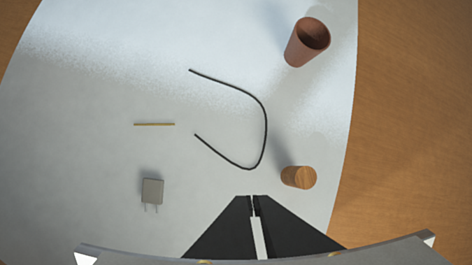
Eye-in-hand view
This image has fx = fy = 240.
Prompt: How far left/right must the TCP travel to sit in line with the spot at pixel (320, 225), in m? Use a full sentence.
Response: To be in line with the spot at pixel (320, 225), the fingertips should slide 0.149 meters to the right.

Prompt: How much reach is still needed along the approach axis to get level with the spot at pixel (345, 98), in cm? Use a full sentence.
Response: Along the tool axis, the spot at pixel (345, 98) sits beyond the tool tip by 32.1 centimeters.

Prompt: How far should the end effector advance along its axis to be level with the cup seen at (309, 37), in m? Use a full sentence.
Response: For the fingertips to be even with the cup seen at (309, 37), the arm must advance 0.296 meters.

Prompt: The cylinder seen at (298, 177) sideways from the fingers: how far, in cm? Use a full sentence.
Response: The lateral offset of the cylinder seen at (298, 177) from the gripper fingertips is 8.5 centimeters to the right.

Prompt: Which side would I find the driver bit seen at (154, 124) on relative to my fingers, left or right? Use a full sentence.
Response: Aligning the TCP with the driver bit seen at (154, 124) requires a shift to the left.

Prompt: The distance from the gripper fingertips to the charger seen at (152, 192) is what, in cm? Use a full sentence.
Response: The charger seen at (152, 192) lies roughly 28.0 centimeters from the fingertips.

